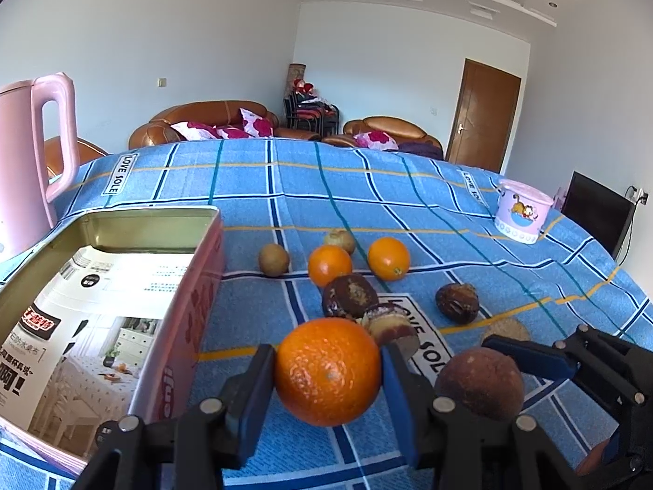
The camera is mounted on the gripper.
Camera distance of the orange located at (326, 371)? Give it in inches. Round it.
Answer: About 4 inches.
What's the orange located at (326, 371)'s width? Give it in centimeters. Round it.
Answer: About 4 centimeters.
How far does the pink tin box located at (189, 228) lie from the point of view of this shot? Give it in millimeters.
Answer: About 216 millimeters.
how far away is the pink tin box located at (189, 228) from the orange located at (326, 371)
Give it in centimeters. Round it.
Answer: About 18 centimeters.
